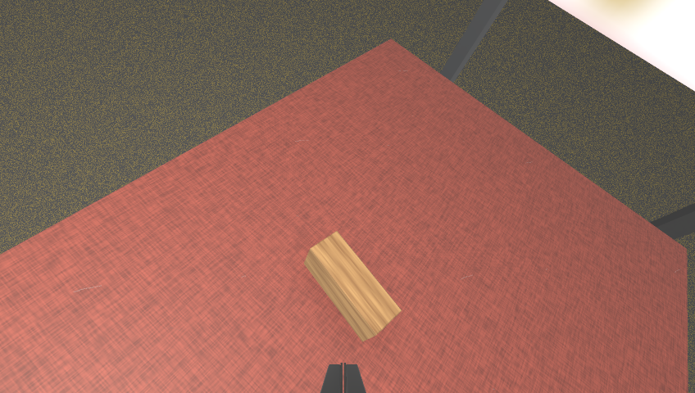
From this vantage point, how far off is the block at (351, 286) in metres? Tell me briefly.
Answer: Around 0.321 m.
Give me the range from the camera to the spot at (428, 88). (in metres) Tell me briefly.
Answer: The depth is 0.628 m.
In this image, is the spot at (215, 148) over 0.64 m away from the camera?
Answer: Nope.
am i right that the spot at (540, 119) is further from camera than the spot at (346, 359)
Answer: Yep.
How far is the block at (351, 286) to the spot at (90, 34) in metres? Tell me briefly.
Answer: It comes to 1.904 m.
